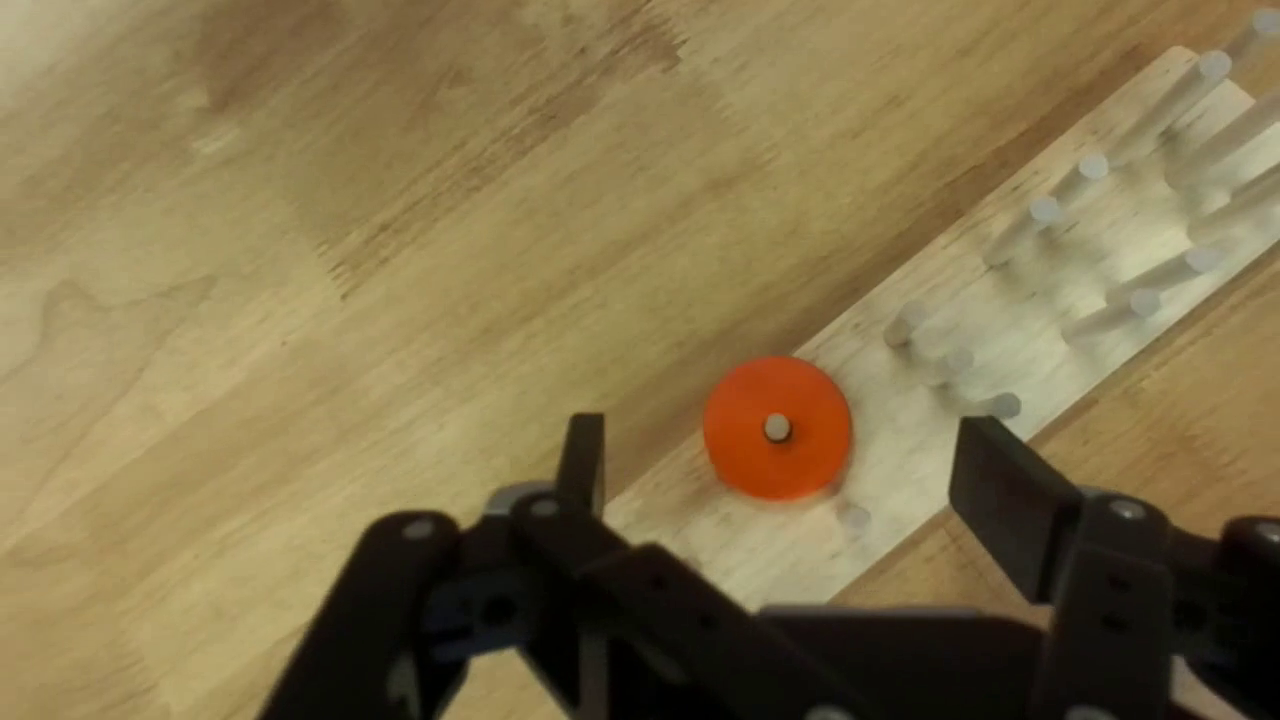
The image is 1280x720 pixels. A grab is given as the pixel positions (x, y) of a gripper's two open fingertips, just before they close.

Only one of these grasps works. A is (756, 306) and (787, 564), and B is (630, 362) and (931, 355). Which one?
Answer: A

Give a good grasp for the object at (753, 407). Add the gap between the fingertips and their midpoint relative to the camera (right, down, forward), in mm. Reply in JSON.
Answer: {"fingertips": [[670, 401], [885, 462]], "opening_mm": 60, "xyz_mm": [36, 19, 202]}

